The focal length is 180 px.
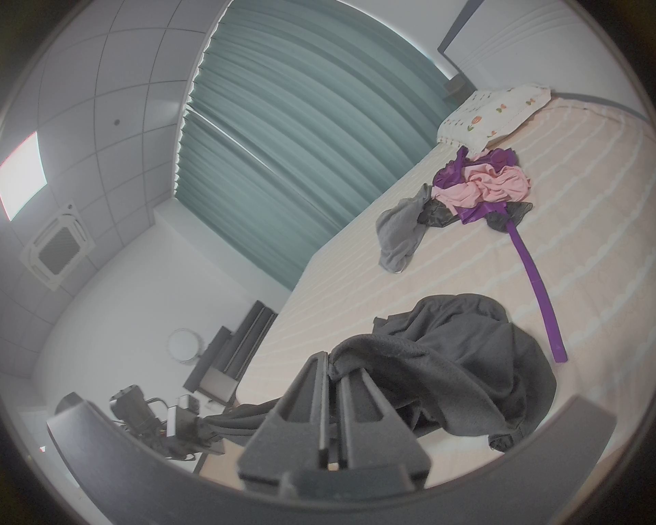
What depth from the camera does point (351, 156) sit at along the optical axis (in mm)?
1435

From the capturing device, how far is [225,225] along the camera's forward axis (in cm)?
250.4

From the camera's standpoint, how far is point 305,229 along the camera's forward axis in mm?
2142

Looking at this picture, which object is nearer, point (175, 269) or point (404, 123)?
point (404, 123)

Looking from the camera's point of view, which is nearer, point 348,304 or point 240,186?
point 348,304

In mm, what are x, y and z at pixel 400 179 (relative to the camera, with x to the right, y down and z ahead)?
(517, -585, 1123)

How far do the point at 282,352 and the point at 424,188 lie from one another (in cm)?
89.9

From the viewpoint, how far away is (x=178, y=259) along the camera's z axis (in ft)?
7.722

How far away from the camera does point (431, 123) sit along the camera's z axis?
1.055 metres

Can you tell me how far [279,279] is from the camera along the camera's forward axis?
3.002 m

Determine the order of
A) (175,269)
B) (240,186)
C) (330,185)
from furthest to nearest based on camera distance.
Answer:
1. (175,269)
2. (240,186)
3. (330,185)

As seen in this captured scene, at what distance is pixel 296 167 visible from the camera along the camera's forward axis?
1.650 m

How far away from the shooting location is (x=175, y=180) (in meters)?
2.202

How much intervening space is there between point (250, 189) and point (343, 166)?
3.880ft

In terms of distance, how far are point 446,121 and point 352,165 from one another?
89.7 cm

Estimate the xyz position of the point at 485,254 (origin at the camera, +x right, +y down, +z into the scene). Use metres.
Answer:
(0.316, -0.016, 0.281)

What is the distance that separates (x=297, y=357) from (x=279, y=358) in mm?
181

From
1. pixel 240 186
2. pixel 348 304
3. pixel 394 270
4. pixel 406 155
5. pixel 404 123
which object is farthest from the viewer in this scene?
pixel 240 186

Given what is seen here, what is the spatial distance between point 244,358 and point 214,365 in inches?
16.47

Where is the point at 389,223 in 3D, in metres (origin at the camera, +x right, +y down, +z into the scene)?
(0.189, -0.120, 0.519)

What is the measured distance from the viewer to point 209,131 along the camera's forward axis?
1543mm

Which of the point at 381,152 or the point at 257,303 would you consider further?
the point at 257,303

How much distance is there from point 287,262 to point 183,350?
6.732ft
